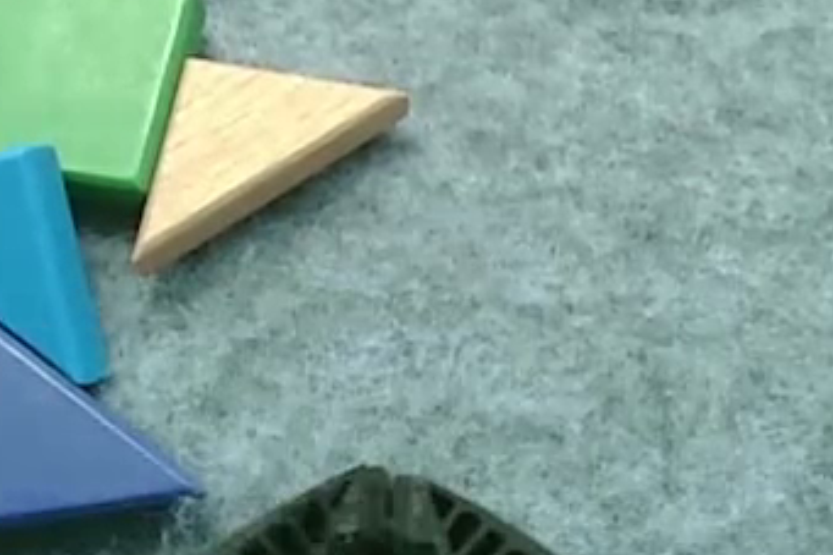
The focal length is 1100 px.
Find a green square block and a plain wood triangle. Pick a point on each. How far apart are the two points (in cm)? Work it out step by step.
Green square block: pixel (67, 62), depth ≈ 16.7 cm
Plain wood triangle: pixel (250, 130), depth ≈ 16.5 cm
Difference in the image plane ≈ 3.0 cm
Depth difference = 16.7 − 16.5 = 0.2 cm
Total distance = √(difference in the image plane² + depth difference²) = √(3.0² + 0.2²) = 3.0 cm
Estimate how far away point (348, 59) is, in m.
0.181
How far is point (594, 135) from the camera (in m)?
0.179
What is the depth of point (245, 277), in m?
0.168
